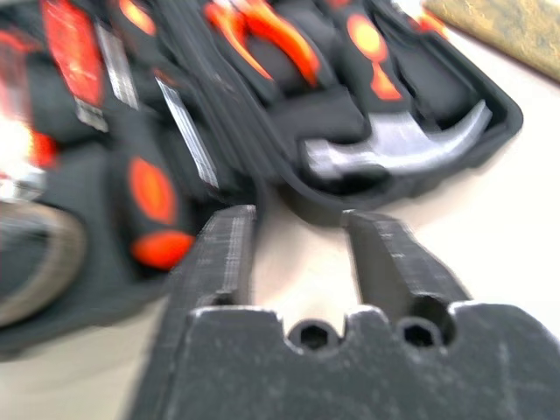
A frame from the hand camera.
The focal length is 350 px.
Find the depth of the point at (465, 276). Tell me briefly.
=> The point at (465, 276) is at a depth of 0.158 m.
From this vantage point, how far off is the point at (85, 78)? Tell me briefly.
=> The point at (85, 78) sits 0.190 m from the camera.
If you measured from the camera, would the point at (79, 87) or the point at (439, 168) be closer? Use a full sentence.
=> Out of the point at (79, 87) and the point at (439, 168), closest to the camera is the point at (439, 168).
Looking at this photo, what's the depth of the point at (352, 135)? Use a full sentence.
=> The estimated depth of the point at (352, 135) from the camera is 0.175 m.
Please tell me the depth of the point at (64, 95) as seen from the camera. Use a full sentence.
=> The distance between the lens and the point at (64, 95) is 0.183 m.
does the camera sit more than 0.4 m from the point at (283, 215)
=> no
